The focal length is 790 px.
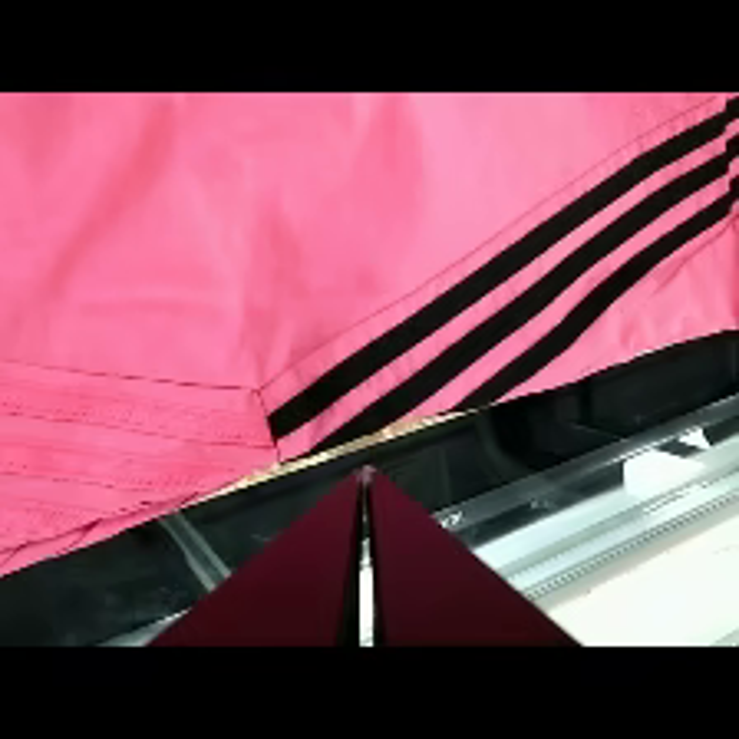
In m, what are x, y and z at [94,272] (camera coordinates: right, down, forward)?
(-0.084, -0.037, 0.267)

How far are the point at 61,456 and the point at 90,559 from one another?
4.2cm

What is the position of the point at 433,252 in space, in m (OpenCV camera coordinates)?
(0.037, -0.054, 0.326)

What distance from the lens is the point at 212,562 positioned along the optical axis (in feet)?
1.00

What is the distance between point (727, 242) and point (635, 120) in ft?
0.30

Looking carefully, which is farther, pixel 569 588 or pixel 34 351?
pixel 569 588

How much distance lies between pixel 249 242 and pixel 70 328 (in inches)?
2.74

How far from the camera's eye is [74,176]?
0.26m

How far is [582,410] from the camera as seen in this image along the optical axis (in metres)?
0.38

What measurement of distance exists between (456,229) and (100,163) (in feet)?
0.48

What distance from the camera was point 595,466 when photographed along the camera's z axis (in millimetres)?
393

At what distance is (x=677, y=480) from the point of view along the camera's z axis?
0.42 metres

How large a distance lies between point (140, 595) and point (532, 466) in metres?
0.19

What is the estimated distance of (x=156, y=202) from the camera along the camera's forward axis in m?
0.27

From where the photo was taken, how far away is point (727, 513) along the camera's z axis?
444 mm

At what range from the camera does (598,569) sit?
40.4 cm

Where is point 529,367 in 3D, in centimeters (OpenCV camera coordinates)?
(8.4, -0.7, 36.0)

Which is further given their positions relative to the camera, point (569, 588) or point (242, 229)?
point (569, 588)

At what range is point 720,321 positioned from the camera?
0.42 m

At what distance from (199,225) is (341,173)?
2.34 inches
